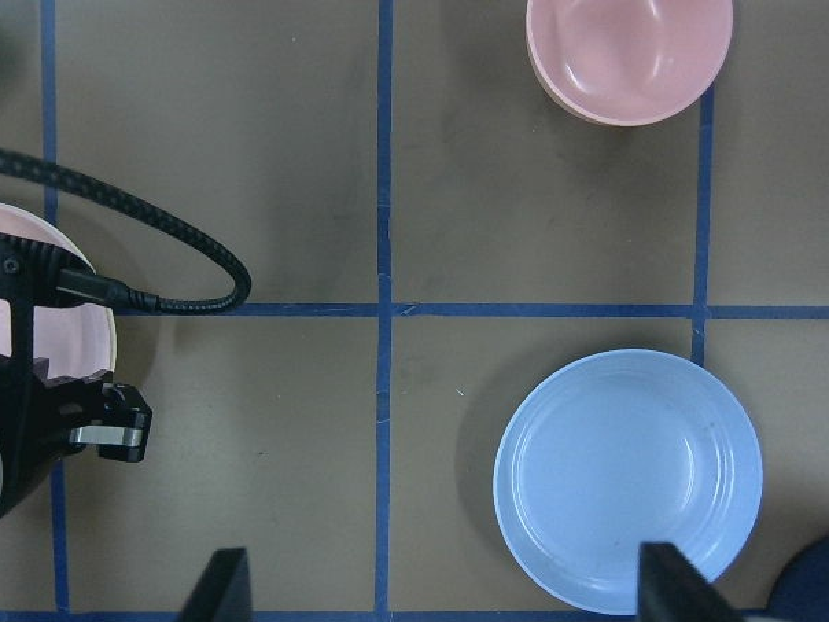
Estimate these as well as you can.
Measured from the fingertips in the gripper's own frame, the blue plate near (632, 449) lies 16.9 centimeters to the right, 6.9 centimeters down and 32.1 centimeters forward.
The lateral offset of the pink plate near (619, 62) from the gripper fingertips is 15.1 centimeters to the right.
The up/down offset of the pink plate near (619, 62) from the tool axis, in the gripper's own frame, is 21.6 centimeters up.
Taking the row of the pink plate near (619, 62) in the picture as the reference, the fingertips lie below it.
